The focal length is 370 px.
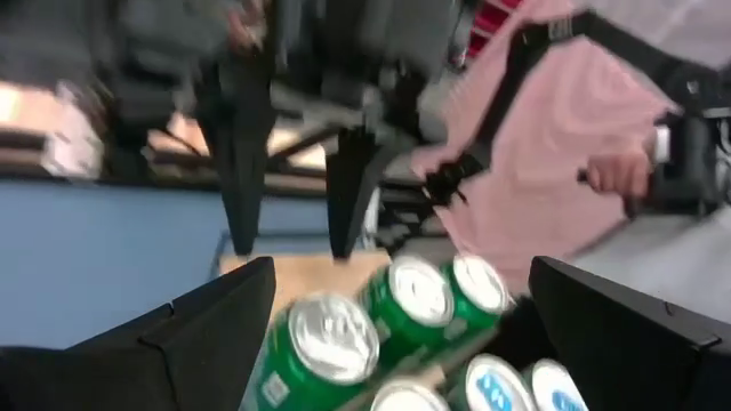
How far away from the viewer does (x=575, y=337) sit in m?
0.086

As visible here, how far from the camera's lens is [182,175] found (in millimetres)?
561

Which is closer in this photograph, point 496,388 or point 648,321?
point 648,321

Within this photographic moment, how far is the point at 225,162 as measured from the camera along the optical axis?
0.626ft

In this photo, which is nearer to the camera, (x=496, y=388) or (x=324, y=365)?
(x=324, y=365)

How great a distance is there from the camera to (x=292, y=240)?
2.006 feet

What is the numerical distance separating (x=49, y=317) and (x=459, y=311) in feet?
1.338

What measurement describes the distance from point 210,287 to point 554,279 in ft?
0.276

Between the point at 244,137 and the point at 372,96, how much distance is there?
0.234 feet

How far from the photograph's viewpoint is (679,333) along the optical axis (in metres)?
0.061

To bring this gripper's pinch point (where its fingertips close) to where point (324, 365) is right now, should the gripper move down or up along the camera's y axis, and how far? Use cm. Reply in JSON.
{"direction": "down", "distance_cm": 6.2}

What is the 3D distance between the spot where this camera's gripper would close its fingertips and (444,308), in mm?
176

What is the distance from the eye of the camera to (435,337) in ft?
0.855

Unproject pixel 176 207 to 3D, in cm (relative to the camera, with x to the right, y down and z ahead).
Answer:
(-28.5, -0.2, 54.2)

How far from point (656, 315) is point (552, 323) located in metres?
0.029

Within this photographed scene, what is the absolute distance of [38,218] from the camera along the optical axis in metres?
0.428

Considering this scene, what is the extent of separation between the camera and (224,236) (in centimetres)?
55.4

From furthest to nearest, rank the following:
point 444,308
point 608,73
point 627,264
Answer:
point 608,73, point 627,264, point 444,308

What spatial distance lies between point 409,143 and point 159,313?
175mm

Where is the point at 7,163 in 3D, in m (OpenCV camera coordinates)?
(-0.430, -0.053, 0.434)

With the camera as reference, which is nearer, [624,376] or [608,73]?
[624,376]

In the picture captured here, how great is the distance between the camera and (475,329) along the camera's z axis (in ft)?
0.925

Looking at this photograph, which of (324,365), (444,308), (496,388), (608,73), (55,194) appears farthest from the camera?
(608,73)

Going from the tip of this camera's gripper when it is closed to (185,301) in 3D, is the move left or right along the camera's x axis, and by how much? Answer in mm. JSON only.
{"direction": "left", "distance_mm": 48}

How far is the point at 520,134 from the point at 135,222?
2112mm

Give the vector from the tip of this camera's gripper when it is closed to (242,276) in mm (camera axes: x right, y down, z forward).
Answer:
(-41, -2, -20)

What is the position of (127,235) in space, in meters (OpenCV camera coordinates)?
(-0.313, 0.035, 0.473)
